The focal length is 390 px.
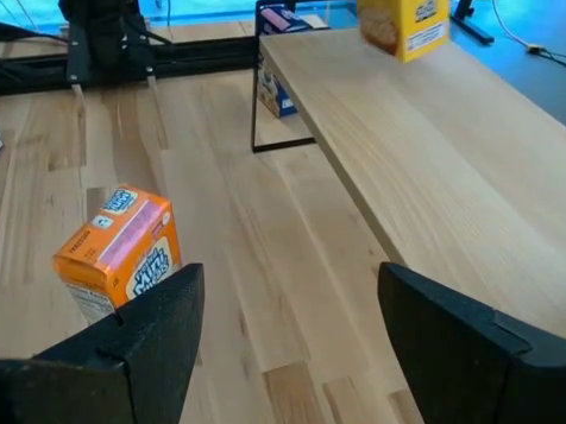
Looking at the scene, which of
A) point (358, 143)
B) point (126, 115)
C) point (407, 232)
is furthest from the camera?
point (126, 115)

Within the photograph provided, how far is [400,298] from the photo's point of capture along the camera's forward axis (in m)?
0.09

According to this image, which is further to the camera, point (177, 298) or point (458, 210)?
point (458, 210)

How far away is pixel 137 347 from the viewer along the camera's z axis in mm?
61

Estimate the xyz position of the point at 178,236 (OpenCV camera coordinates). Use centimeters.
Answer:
(-10.8, 2.6, 39.4)

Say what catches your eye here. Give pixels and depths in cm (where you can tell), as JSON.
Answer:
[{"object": "blue box", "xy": [276, 87]}, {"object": "orange box", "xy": [115, 254], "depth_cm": 22.8}]

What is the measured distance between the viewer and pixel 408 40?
1.039ft

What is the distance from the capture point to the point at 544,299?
20.8 centimetres

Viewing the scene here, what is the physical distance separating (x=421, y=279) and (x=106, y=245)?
0.636 ft

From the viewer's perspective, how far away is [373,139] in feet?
0.94

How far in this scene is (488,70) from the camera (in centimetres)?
37.1

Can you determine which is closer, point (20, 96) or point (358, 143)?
point (358, 143)

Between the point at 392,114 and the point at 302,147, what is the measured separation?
0.21m

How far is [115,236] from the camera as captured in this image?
0.23m

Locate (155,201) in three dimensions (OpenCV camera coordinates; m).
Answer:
(-0.088, -0.007, 0.259)

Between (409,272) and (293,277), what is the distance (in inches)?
11.05

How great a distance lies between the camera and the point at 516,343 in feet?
0.21

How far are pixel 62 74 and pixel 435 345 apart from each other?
62.9 cm
